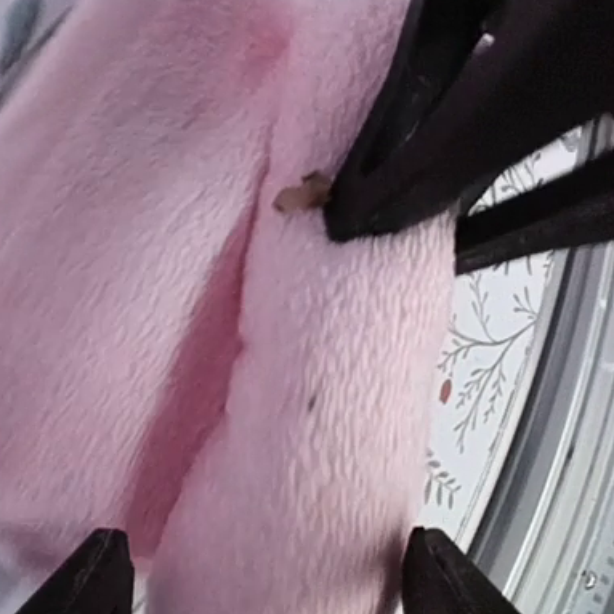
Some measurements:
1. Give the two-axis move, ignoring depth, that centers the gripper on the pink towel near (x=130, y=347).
left by 2.8 cm and up by 2.9 cm
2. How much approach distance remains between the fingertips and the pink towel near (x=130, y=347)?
~2.8 cm
